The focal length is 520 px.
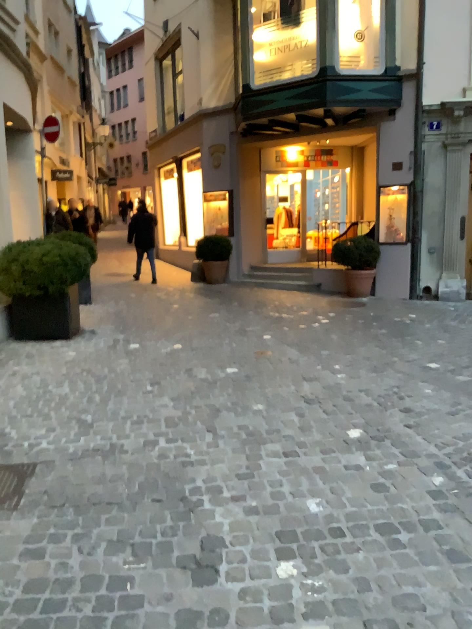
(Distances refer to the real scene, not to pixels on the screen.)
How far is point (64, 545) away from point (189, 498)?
0.60 metres

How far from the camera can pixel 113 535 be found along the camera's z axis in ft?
7.23

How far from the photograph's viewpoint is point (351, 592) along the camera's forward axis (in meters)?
1.87

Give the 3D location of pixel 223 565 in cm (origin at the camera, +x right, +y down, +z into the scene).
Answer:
(-4, 99, 202)

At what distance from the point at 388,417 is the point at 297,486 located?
3.80 feet

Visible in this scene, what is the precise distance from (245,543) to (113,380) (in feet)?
7.87

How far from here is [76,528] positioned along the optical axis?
226 cm

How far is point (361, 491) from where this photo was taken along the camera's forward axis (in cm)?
255

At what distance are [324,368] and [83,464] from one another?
2.45m

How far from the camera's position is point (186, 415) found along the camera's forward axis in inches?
141

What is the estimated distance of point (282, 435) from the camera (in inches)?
128

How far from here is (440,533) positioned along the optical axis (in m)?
2.20

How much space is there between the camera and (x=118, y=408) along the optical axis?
369 centimetres

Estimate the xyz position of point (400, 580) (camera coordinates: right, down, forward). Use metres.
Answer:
(0.61, 1.00, 1.92)

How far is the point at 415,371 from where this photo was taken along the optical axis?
179 inches

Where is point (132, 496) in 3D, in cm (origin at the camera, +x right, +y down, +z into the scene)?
(-49, 91, 252)
